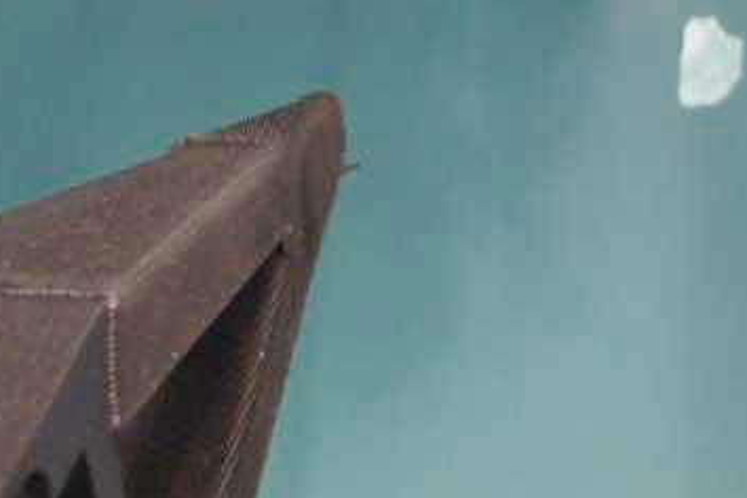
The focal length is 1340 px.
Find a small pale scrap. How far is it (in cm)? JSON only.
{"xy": [707, 62], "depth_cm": 26.8}
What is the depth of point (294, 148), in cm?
12.8
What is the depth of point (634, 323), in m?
0.253
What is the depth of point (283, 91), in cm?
26.9
